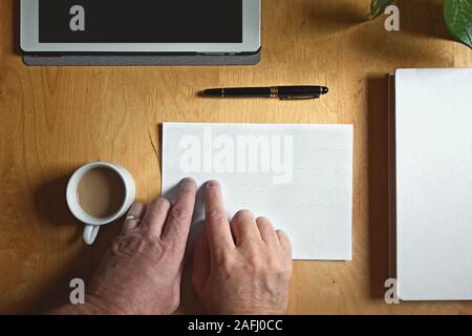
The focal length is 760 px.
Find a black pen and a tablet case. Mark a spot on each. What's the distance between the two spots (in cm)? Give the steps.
Black pen: at (270, 91), depth ≈ 83.5 cm
Tablet case: at (136, 59), depth ≈ 84.1 cm
Difference across the image ≈ 15.2 cm
Depth difference = 84.1 - 83.5 = 0.6 cm
Total distance = √(difference across the image² + depth difference²) = √(15.2² + 0.6²) = 15.2 cm
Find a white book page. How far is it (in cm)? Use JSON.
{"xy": [272, 177], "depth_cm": 83.7}
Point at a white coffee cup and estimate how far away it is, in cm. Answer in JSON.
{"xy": [85, 215], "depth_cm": 81.3}
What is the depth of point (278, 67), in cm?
84.3
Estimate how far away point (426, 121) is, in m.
0.823
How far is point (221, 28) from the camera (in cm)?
82.6
